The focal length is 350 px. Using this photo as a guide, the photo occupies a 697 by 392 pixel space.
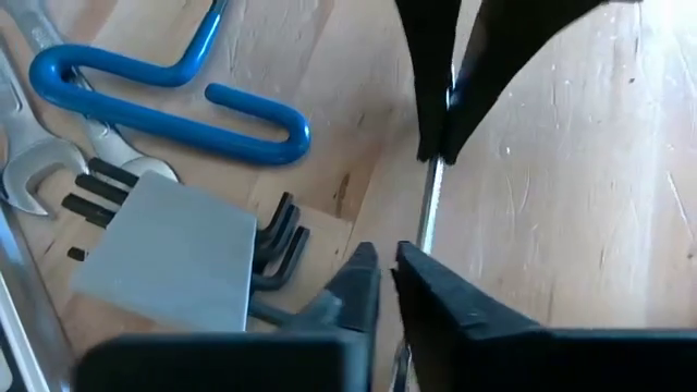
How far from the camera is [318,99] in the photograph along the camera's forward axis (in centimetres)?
15.4

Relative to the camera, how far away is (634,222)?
0.160 m

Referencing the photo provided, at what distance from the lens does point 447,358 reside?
64 millimetres

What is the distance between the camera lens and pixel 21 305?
111 mm

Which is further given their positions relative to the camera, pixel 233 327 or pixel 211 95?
pixel 211 95

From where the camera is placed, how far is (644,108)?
17.8 centimetres

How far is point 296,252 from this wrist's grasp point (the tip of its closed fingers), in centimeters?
4.1

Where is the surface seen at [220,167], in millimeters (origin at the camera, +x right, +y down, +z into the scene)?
(-54, -12, 141)

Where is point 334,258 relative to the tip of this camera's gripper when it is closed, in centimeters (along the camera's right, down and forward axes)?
(-1.8, 0.5, 2.9)

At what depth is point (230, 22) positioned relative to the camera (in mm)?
158

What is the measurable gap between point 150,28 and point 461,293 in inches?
6.50

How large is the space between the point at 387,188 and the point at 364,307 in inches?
3.39

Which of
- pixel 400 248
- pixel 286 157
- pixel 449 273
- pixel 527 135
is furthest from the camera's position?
pixel 527 135

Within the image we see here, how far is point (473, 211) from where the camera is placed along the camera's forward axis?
5.93 inches

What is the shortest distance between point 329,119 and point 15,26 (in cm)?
13.3

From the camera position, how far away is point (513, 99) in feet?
0.552

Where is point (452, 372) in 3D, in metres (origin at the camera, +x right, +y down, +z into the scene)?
(0.017, 0.031, 0.062)

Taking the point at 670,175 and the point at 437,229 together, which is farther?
the point at 670,175

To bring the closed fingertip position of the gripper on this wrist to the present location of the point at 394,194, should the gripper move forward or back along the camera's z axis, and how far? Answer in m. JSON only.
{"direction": "forward", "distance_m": 0.039}

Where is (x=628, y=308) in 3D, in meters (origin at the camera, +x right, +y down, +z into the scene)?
(0.117, 0.048, 0.149)

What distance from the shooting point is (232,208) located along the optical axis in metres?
0.125

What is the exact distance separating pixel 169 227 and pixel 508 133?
0.146 m

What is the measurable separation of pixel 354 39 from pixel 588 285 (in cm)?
15.0

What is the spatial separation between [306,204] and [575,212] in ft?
0.391

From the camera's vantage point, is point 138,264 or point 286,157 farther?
point 286,157

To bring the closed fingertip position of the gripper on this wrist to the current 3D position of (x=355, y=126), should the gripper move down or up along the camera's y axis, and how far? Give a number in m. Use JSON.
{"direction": "up", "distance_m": 0.049}

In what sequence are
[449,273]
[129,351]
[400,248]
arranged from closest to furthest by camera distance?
1. [129,351]
2. [449,273]
3. [400,248]
